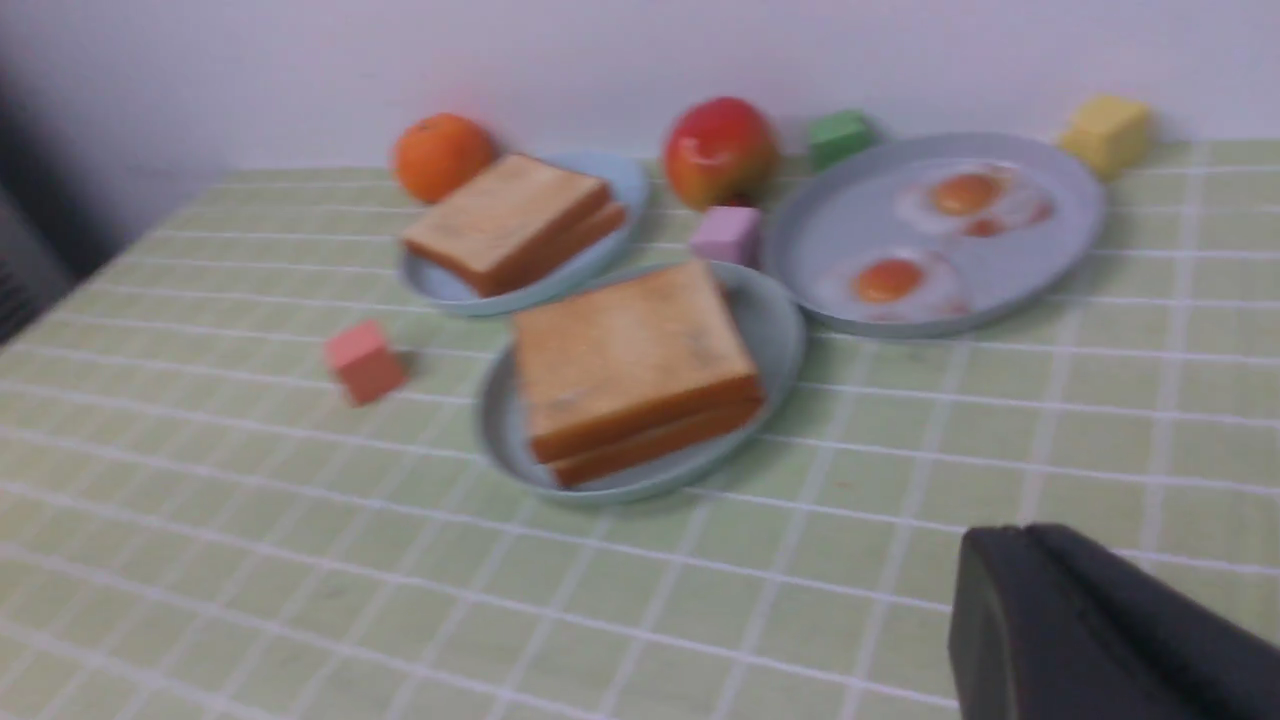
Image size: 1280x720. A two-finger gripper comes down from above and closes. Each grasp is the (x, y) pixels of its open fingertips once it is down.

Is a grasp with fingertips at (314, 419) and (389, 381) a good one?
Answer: No

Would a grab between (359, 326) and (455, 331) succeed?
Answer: No

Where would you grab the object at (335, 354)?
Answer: [[330, 394], [413, 350]]

